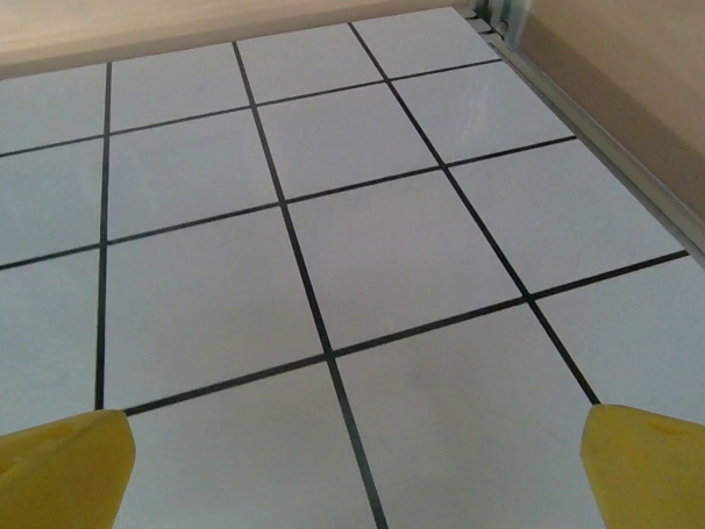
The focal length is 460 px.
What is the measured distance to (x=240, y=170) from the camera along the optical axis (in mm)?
281

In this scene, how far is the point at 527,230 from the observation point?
0.249 meters

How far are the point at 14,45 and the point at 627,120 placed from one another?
1.589 feet

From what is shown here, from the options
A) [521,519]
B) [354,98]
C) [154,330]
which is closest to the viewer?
[521,519]

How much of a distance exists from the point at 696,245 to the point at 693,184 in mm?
98

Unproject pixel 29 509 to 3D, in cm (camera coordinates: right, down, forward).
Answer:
(-4.7, 3.6, 6.6)

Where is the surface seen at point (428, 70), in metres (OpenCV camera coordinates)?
(0.058, -0.147, 0.347)

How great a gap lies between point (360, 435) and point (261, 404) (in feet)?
0.142

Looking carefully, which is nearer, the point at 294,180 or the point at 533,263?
the point at 533,263

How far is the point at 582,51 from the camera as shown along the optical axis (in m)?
0.380

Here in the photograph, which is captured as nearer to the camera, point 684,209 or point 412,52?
point 684,209

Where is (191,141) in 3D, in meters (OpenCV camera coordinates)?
(-0.106, -0.081, 0.299)

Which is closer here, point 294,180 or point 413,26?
point 294,180

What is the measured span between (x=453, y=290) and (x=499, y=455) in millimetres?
78

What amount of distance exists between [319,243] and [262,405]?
0.297ft

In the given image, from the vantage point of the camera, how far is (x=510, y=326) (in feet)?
0.702

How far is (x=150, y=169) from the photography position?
0.284 metres

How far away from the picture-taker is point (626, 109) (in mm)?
353

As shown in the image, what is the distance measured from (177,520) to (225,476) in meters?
0.022

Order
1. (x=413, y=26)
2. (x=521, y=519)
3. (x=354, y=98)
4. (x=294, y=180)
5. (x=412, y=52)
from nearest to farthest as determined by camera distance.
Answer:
1. (x=521, y=519)
2. (x=294, y=180)
3. (x=354, y=98)
4. (x=412, y=52)
5. (x=413, y=26)

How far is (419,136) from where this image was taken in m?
0.300

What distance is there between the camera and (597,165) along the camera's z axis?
0.280m

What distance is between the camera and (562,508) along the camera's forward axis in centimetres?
16.8
